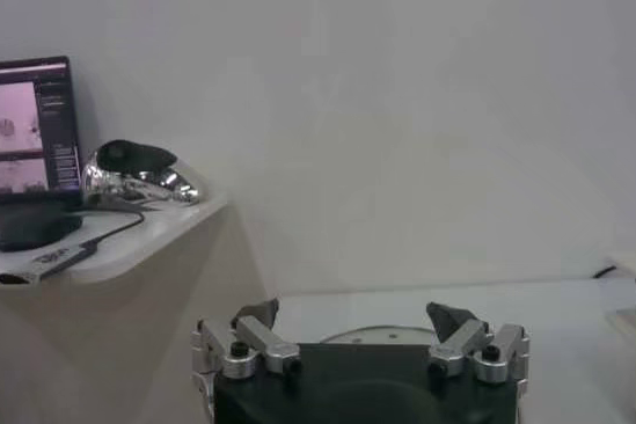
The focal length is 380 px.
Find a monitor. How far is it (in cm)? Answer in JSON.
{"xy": [22, 132], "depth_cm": 65.0}
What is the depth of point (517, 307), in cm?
60.6
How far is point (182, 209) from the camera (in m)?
0.584
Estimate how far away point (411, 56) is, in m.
0.610
